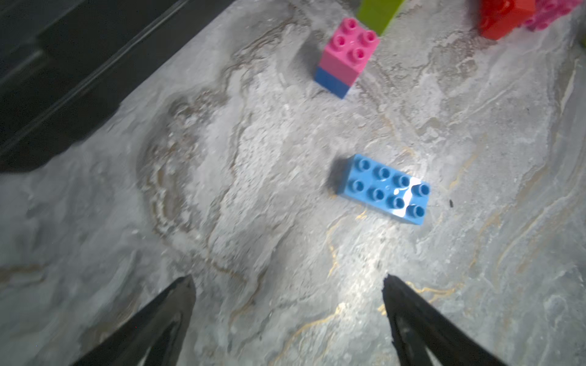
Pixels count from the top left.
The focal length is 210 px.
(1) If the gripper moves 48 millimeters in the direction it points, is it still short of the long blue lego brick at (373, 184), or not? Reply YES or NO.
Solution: YES
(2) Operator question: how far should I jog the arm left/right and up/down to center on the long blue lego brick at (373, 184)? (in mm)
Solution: right: 63; up: 11
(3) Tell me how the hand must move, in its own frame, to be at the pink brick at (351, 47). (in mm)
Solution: right: 45; up: 97; forward: 107
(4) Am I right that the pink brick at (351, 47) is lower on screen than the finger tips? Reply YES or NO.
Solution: NO
